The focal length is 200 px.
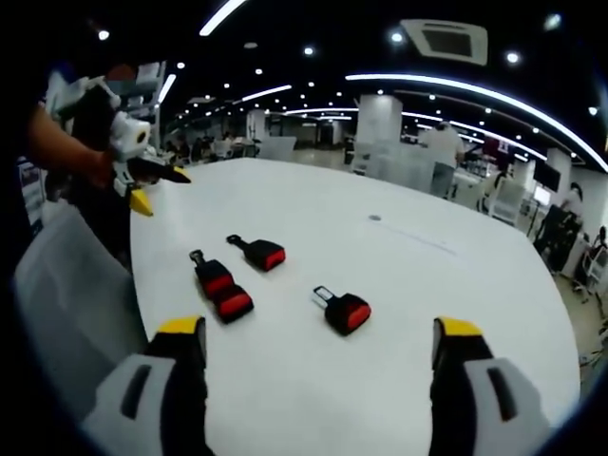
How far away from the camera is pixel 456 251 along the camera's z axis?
44.2cm

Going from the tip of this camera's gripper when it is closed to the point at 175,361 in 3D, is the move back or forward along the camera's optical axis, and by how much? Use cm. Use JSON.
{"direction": "back", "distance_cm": 7.1}

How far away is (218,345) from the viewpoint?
201mm

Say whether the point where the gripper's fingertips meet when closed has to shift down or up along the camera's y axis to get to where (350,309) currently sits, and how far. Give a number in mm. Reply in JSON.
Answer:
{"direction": "down", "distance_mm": 34}

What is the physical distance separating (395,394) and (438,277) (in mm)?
266

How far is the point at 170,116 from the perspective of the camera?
167.25 inches

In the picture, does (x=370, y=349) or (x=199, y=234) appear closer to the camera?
(x=370, y=349)

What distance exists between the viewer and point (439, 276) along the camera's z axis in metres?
0.344

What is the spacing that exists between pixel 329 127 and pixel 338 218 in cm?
604.1

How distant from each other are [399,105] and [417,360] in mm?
5652

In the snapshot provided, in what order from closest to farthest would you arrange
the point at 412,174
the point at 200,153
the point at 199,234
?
1. the point at 199,234
2. the point at 412,174
3. the point at 200,153

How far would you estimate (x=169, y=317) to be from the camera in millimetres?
219

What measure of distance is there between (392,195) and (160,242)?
0.912 metres

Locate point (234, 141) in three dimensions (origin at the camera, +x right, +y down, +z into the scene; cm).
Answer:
(-204.2, -243.3, 464.5)

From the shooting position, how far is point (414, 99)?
13.146 feet

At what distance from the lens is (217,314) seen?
9.63 inches

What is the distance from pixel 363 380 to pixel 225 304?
0.191 m

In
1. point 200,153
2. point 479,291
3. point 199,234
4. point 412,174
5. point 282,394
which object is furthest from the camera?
point 200,153

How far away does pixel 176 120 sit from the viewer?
442.1 centimetres

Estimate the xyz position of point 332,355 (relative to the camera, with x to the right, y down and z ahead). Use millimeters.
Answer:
(26, 147, 206)

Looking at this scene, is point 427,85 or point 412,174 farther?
point 427,85

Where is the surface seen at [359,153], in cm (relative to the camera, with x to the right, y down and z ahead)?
(74.3, -121.8, 284.9)

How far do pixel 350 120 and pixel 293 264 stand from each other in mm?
6332

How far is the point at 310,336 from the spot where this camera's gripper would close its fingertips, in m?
0.127

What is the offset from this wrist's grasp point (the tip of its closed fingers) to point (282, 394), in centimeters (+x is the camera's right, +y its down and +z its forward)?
(-3.4, 10.7, 3.1)

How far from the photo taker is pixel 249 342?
21.4 centimetres

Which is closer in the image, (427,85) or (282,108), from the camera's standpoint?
(427,85)
